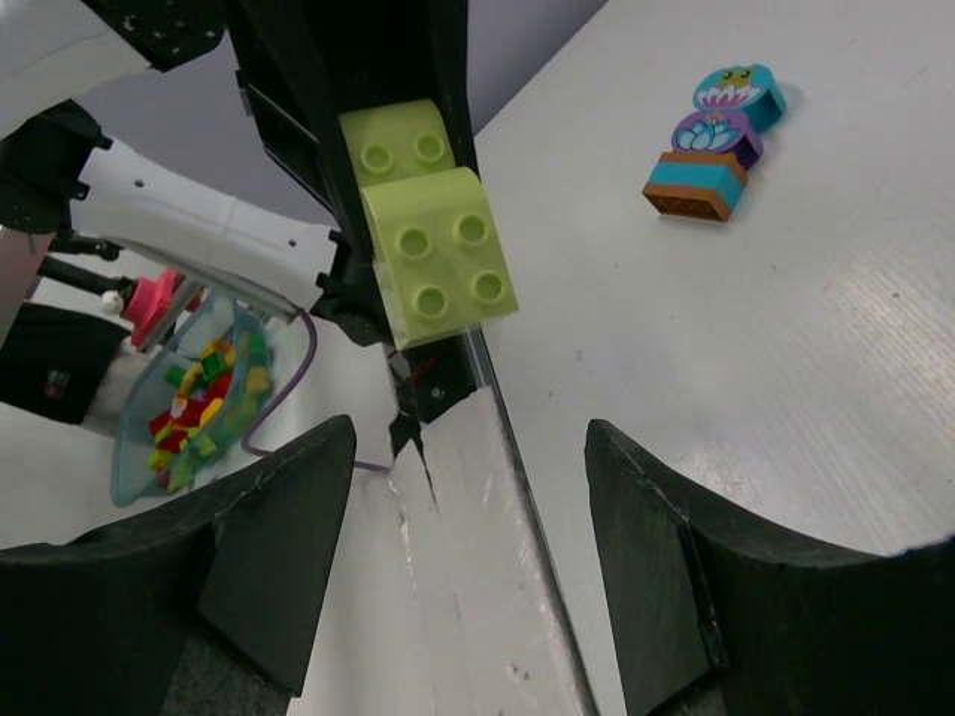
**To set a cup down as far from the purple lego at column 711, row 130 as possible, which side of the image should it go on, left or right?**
left

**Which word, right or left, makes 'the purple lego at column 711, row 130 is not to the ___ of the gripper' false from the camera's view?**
right

